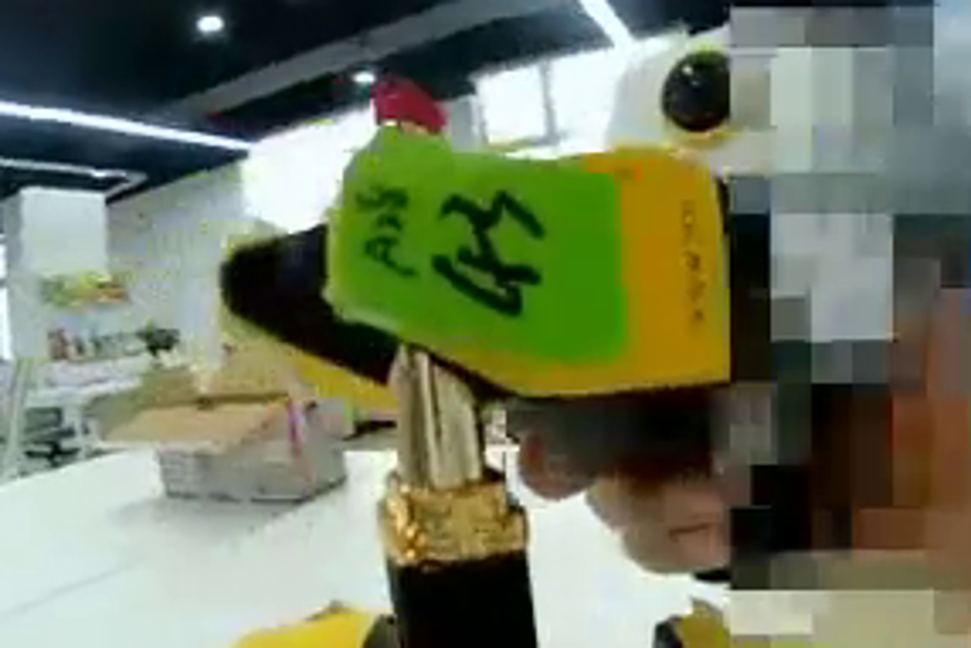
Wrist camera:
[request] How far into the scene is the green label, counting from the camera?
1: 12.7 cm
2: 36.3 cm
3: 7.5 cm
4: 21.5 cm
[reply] 3: 7.5 cm
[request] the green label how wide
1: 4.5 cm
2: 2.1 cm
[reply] 2: 2.1 cm
